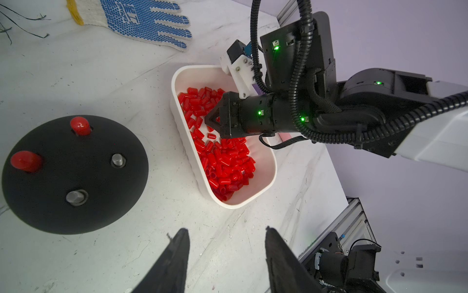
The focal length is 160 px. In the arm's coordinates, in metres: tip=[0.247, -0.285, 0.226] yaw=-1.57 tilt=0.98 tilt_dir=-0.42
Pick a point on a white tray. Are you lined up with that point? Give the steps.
White tray: pixel (264, 177)
Spot straight below the gripper: (162, 224)
Gap right in the picture ≈ 0.181 m
Gap up in the picture ≈ 0.081 m
Picture right, in the arm's axes = (cos(yaw), sin(yaw)) = (cos(-1.57), sin(-1.57)) = (0.001, -1.000)
Picture up, in the arm's axes = (-sin(yaw), cos(yaw)) = (1.000, 0.001)
Move = gap right · picture right + gap up · picture up = 0.181 · (0.001, -1.000) + 0.081 · (1.000, 0.001) = (0.081, -0.181) m
Target = tip + move = (0.247, -0.285) + (0.081, -0.181) = (0.328, -0.466) m
Length of the move = √(0.081² + (-0.181)²) = 0.198 m
Lined up (within 0.02 m)? 0.198 ≥ 0.02, so no
